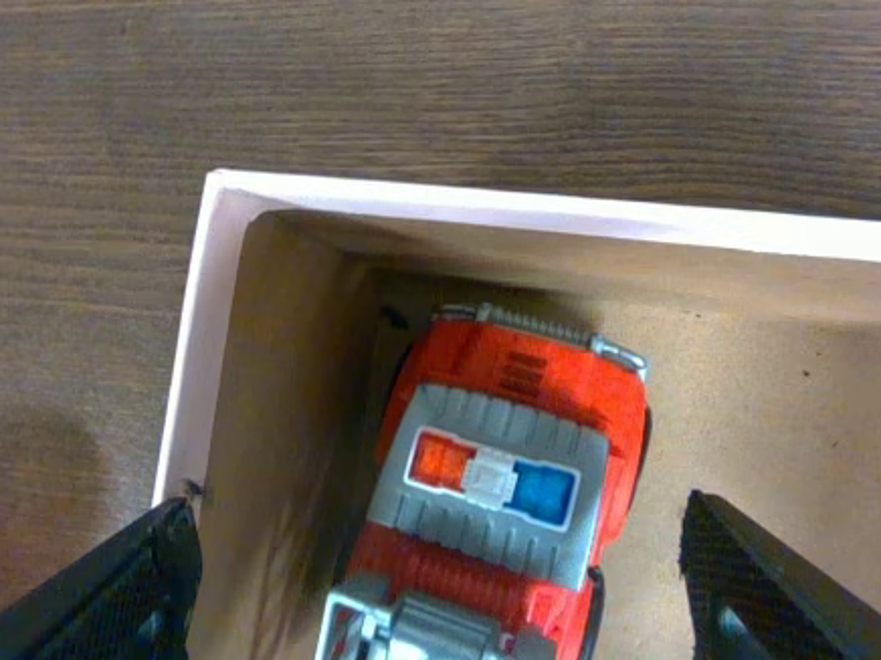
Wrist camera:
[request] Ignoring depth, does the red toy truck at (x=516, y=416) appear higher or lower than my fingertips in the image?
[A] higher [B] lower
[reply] A
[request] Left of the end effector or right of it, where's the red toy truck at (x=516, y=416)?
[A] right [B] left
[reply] A
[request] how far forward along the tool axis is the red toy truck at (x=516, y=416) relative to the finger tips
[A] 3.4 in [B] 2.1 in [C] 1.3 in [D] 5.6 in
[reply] C
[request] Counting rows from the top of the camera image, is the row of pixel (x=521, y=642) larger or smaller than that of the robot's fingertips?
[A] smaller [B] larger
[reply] B
